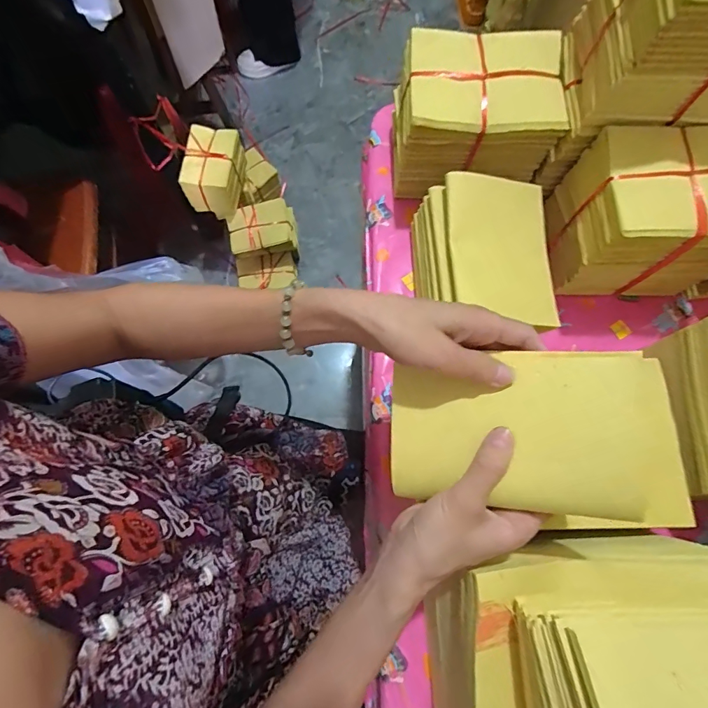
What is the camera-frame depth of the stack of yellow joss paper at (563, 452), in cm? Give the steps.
Edges: (391, 441), (679, 441)
Actual size across the line of sight ≈ 19.8 cm
Apparent size = 679 - 391 = 288 px
Focal length ≈ 410 px
Distance = focal length * actual size / apparent size = 410 * 19.8 / 288 = 28.2 cm
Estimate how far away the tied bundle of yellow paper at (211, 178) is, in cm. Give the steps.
Edges: (220, 128), (220, 220)
Actual size across the line of sight ≈ 23.8 cm
Apparent size = 220 - 128 = 92 px
Distance = focal length * actual size / apparent size = 410 * 23.8 / 92 = 106.1 cm
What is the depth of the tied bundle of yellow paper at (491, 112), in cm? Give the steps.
Edges: (393, 115), (568, 115)
Actual size across the line of sight ≈ 20.0 cm
Apparent size = 568 - 393 = 175 px
Distance = focal length * actual size / apparent size = 410 * 20.0 / 175 = 46.9 cm
